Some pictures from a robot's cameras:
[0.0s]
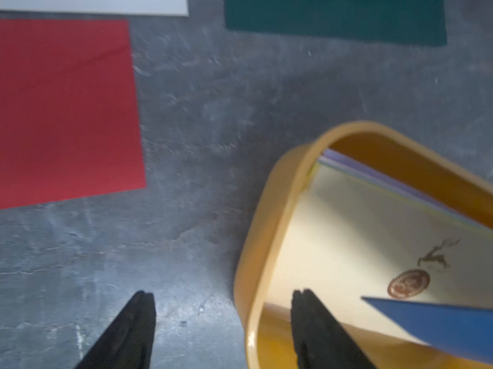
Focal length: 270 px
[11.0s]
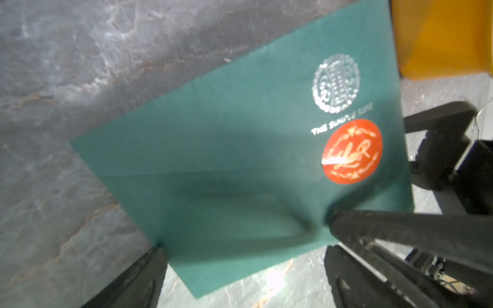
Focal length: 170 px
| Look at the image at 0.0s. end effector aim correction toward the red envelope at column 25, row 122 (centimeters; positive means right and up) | [-12.3, +2.4] |
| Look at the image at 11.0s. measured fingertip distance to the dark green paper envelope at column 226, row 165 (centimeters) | 4.8 |
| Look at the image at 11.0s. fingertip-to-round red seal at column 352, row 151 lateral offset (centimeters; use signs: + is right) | +5.6 |
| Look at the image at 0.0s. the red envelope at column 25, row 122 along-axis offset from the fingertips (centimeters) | 9.7 |
